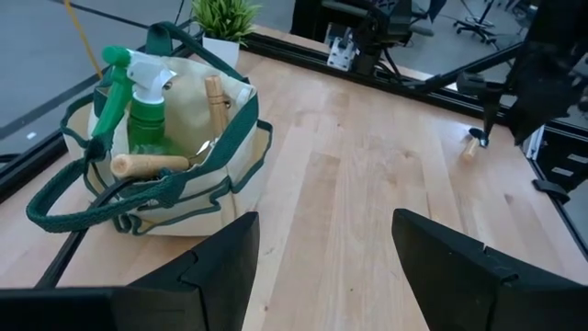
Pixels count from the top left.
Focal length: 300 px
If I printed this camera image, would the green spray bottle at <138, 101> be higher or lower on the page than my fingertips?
Higher.
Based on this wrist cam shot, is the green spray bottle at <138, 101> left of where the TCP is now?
Yes.
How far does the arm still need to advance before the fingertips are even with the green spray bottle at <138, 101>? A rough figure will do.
7 inches.
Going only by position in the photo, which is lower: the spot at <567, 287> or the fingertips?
The spot at <567, 287>.
